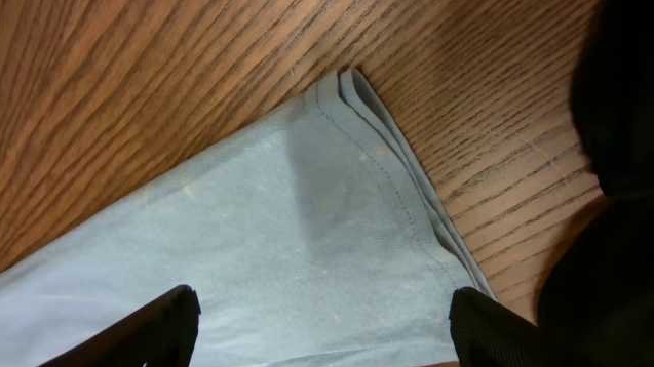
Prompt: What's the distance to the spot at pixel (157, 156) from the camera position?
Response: Somewhere near 176 mm.

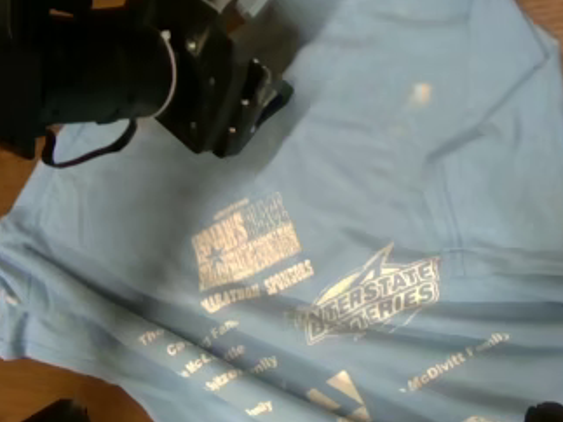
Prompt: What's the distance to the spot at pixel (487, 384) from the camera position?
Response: Somewhere near 369 mm.

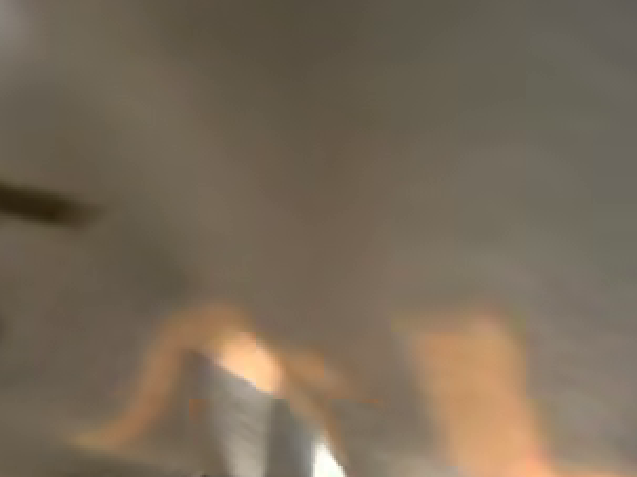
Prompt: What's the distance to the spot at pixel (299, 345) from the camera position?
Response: Somewhere near 86 mm.

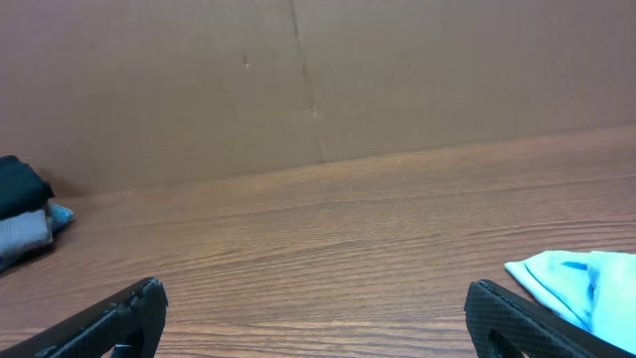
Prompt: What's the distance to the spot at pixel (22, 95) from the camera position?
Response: Somewhere near 656 mm.

